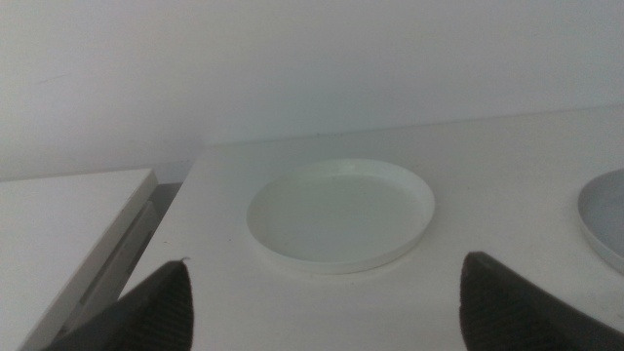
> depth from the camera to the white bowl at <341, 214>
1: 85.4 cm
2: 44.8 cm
2
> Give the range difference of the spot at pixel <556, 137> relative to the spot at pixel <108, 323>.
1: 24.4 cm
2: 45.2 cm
2
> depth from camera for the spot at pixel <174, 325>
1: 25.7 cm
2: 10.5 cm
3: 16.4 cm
2
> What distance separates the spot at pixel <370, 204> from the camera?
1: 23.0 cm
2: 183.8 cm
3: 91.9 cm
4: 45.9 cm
4
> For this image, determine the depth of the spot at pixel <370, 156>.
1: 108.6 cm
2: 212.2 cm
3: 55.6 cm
3
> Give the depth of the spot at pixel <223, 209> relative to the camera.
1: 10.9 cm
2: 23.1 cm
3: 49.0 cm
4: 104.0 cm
3
